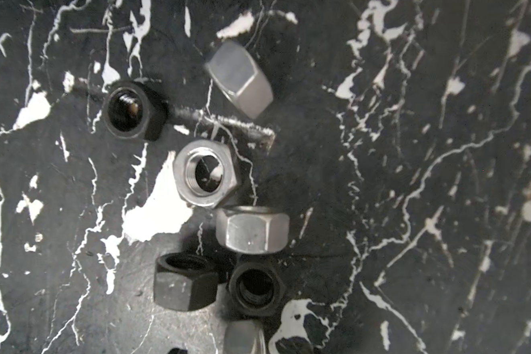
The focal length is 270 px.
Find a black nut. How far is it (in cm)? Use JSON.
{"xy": [186, 280], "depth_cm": 9.4}
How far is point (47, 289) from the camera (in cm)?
13.3
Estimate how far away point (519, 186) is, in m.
0.094
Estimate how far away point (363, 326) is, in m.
0.107
